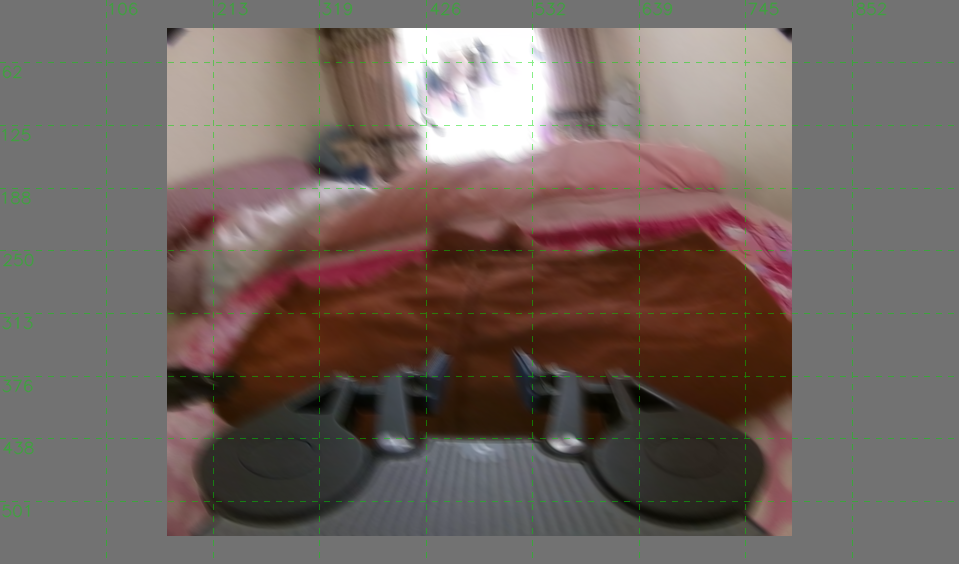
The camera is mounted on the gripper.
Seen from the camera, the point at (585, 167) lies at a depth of 75.4 cm.
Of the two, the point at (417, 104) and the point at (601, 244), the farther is the point at (417, 104).
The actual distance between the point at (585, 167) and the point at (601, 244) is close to 44.5 cm.
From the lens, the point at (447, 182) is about 76.0 cm away.
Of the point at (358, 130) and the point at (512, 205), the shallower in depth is the point at (512, 205).
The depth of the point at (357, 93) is 194.4 cm.
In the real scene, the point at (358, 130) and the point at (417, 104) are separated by 81.4 cm, point to point.
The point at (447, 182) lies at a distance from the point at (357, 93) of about 208.8 cm.
